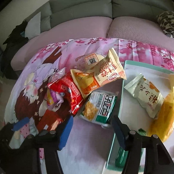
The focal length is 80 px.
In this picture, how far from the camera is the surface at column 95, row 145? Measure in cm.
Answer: approximately 13.0cm
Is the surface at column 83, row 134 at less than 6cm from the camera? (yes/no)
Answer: no
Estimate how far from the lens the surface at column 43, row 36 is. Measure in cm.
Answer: approximately 62.1cm
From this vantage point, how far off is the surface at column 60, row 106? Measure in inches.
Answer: approximately 7.6in
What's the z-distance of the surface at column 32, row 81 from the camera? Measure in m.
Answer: approximately 0.265m
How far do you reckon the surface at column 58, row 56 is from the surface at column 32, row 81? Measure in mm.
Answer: approximately 136mm
